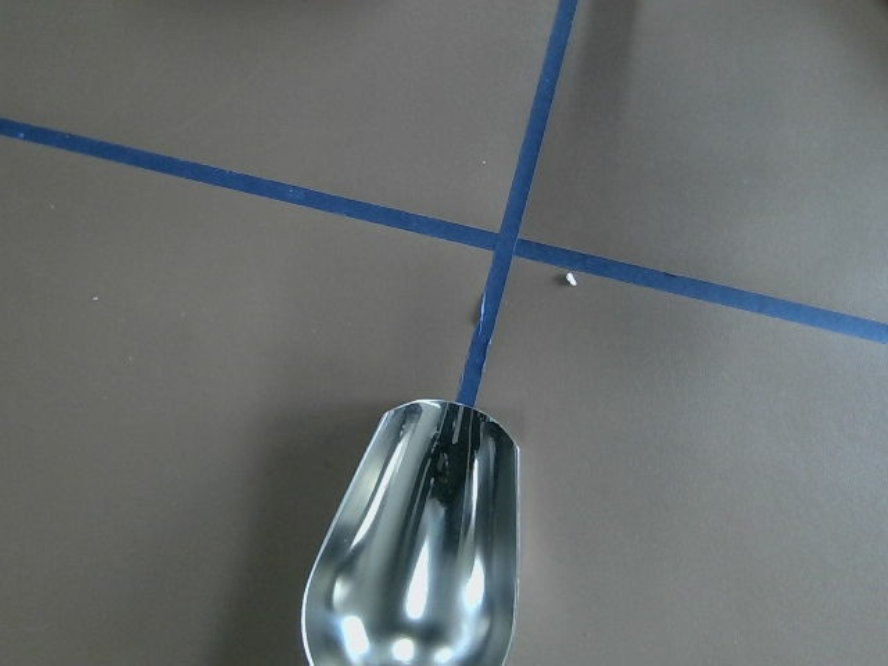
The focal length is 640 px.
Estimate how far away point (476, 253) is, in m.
0.347
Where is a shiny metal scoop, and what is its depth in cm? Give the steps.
Pixel: (414, 575)
Opposite edges: (328, 532), (516, 532)
Size in the image = 516 - 328 = 188 px
Real size ≈ 9.2 cm
Depth = focal length * real size / size in the image = 640 * 9.2 / 188 = 31.3 cm
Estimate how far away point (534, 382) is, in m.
0.339
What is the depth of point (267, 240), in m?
0.355
